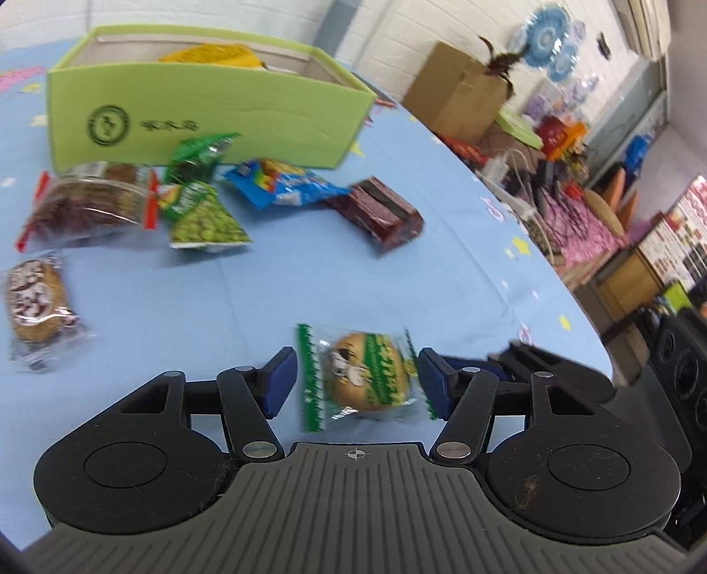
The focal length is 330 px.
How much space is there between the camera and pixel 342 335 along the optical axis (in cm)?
20.6

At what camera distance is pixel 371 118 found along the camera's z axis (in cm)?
49.6

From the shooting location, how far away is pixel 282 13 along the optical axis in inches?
20.97

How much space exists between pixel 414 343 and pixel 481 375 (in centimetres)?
13.8

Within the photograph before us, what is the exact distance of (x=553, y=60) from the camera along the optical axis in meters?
0.981

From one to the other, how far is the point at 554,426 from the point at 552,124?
5.699ft

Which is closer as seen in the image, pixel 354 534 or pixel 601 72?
pixel 354 534

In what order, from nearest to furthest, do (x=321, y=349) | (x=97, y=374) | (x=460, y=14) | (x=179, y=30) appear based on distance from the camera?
(x=97, y=374)
(x=321, y=349)
(x=179, y=30)
(x=460, y=14)

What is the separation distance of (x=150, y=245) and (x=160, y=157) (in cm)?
8.8

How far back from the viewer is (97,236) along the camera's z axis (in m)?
0.164

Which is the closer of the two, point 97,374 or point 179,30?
point 97,374

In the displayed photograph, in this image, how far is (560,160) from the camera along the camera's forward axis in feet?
3.805

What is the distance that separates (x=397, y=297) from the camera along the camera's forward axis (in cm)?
25.4

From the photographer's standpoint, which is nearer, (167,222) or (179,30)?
(167,222)

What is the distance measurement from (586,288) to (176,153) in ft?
8.963

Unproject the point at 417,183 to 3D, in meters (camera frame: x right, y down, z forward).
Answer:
(0.073, -0.119, 0.405)

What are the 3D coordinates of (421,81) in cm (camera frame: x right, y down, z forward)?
(17.9, -57.2, 83.6)

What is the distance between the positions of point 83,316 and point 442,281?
0.280 metres

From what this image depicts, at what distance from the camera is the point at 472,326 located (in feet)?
0.898

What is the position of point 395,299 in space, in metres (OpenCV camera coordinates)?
(0.026, 0.017, 0.253)

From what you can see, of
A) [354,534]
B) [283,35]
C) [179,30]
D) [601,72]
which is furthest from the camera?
[601,72]

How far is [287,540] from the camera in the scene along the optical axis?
0.127 feet

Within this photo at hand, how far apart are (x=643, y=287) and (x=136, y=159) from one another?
2853mm
